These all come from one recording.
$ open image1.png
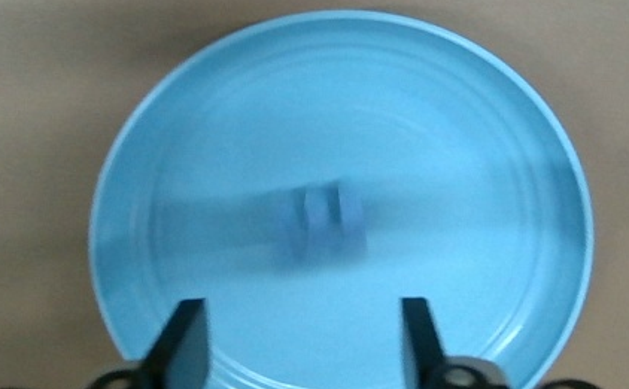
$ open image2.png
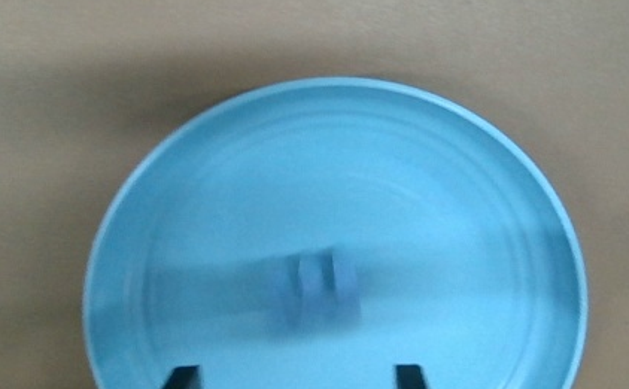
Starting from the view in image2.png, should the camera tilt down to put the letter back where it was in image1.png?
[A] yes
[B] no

A

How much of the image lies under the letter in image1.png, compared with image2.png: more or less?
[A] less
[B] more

B

